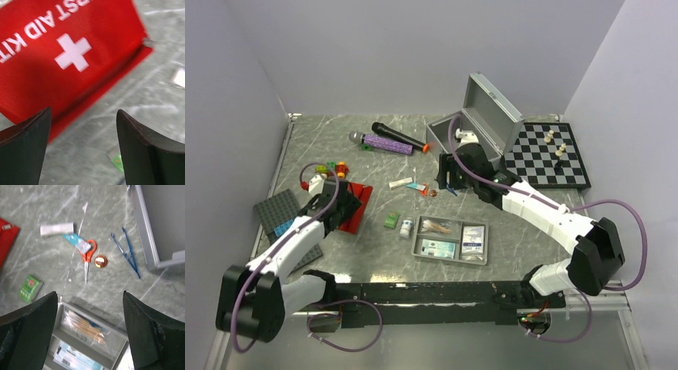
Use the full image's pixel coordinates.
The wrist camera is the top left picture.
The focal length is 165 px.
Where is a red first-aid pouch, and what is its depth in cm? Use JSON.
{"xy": [53, 53], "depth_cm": 15.2}
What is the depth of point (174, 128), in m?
0.28
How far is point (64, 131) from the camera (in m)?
0.21
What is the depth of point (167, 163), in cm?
5.1
